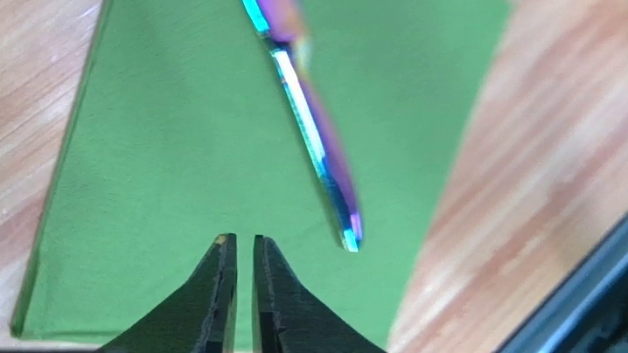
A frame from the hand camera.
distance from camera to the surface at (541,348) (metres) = 0.424
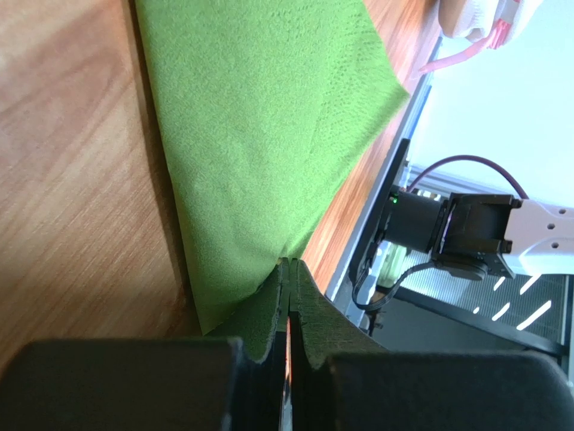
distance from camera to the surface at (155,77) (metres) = 0.065
